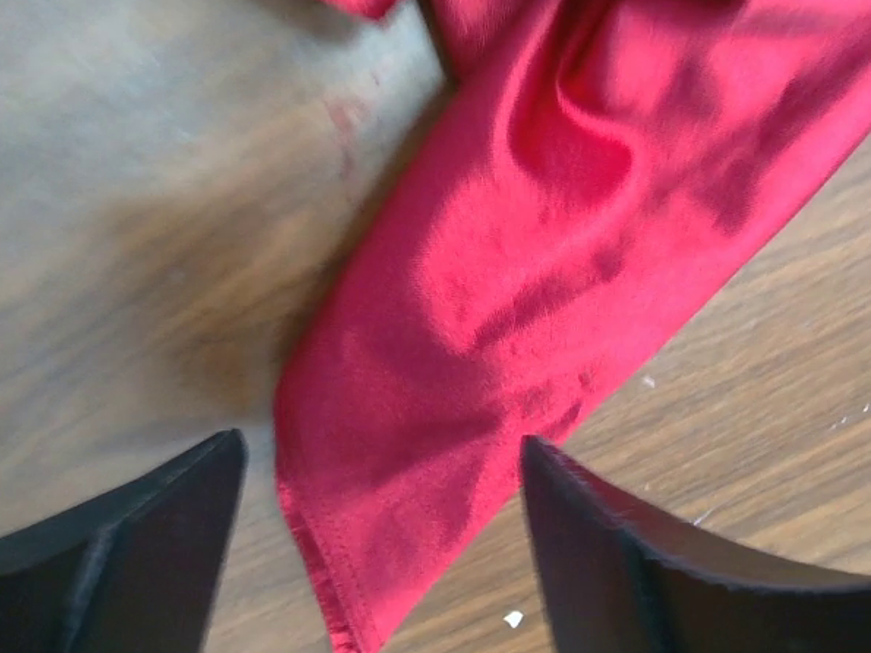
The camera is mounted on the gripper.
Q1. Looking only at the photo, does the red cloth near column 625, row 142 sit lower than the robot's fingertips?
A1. no

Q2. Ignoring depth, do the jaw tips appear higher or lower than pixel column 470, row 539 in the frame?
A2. higher

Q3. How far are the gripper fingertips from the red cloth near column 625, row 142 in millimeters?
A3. 93 millimetres

